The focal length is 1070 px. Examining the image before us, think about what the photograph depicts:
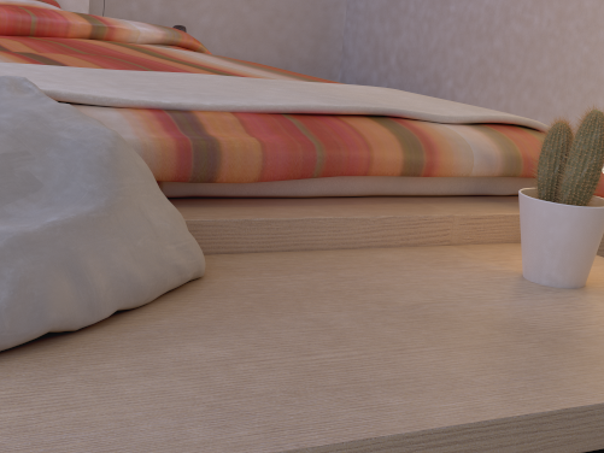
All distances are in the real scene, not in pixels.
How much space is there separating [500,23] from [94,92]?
8.94 feet

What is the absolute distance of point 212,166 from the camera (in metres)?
1.65

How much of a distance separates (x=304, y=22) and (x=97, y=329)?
3961 millimetres

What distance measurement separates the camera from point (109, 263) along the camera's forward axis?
1247 mm

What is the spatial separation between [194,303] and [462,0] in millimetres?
3272

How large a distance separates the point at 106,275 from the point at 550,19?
3022 mm

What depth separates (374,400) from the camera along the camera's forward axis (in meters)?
1.08

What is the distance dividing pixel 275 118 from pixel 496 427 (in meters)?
0.87

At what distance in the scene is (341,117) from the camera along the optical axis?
1913mm

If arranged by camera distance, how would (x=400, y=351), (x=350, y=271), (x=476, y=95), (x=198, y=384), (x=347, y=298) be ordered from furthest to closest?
(x=476, y=95) > (x=350, y=271) > (x=347, y=298) > (x=400, y=351) > (x=198, y=384)

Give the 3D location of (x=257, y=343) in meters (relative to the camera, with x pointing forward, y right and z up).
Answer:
(1.22, -0.05, -0.13)

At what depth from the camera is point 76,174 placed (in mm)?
1324

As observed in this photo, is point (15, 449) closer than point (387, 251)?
Yes

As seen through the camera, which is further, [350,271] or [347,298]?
[350,271]

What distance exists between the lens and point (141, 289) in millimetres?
1284

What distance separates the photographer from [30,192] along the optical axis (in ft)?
4.22

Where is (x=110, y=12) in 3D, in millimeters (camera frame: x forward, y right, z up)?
(4545, -816, 912)

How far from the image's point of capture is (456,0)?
4386 mm

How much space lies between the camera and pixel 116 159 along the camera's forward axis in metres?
1.37

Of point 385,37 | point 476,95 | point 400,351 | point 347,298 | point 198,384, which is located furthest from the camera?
point 385,37

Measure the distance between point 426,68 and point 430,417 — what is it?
3.65m

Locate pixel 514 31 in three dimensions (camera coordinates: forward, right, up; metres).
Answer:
(4.08, 0.82, 0.75)

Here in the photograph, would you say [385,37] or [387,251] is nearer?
[387,251]
